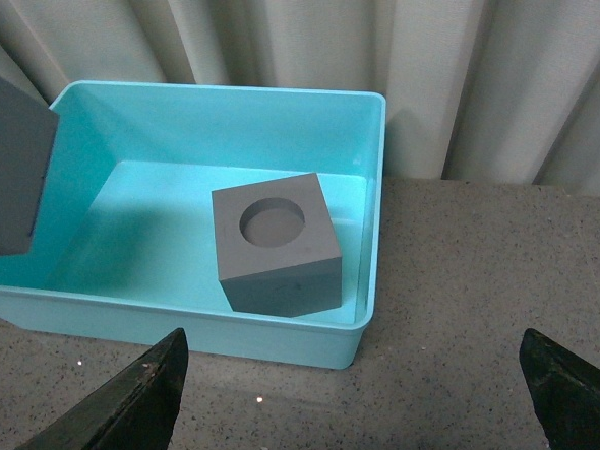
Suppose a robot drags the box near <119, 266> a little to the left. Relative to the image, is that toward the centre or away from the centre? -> away from the centre
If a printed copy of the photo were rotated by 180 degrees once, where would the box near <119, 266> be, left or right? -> right
